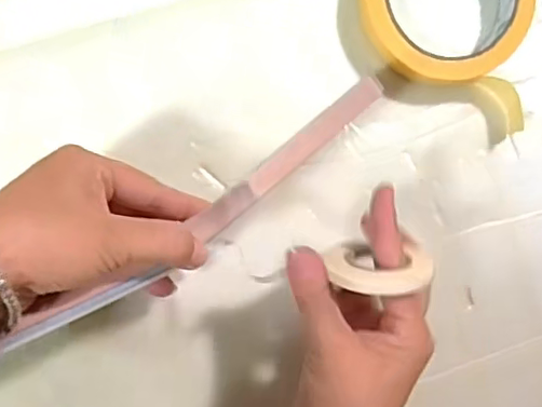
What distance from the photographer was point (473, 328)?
0.40 metres

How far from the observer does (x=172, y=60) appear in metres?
0.39

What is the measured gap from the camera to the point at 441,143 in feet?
1.30

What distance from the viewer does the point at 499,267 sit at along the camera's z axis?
398 millimetres

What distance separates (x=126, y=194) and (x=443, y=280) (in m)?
0.20

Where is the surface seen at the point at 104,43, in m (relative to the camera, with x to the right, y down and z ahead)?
(-0.095, -0.091, 0.386)

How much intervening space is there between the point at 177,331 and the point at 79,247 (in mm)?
128

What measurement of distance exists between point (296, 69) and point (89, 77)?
0.12 metres

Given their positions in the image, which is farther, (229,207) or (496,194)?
(496,194)

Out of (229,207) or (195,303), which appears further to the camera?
(195,303)

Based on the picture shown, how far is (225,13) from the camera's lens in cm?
39.3

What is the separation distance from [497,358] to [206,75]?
0.26 meters

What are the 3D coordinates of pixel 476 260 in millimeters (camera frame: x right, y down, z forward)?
(129, 36, 397)

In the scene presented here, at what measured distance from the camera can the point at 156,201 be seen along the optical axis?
1.093 feet

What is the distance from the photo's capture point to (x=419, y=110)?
0.40 meters

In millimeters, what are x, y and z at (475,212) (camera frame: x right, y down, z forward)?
(128, 5, 398)

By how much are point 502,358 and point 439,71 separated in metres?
0.19

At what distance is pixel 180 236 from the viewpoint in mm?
296

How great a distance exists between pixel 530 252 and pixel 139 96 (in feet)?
0.84

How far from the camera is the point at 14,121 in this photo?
1.239 feet
